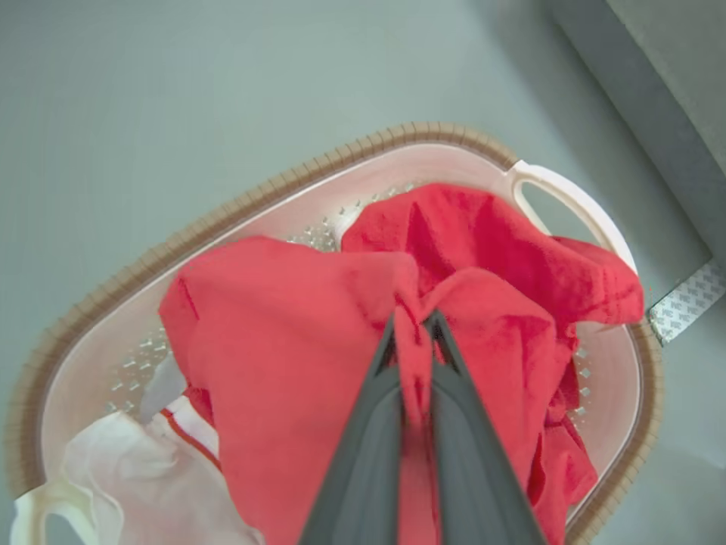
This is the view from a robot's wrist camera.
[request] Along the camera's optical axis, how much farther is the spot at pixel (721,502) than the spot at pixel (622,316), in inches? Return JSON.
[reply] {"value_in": 6.2}
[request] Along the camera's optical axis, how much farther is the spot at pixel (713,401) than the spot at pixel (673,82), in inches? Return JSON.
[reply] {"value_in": 2.6}
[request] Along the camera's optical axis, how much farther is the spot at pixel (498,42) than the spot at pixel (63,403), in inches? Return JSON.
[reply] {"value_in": 8.7}
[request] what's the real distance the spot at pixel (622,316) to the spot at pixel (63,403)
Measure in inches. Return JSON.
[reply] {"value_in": 10.2}
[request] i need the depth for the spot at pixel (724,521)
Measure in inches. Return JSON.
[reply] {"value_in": 12.3}
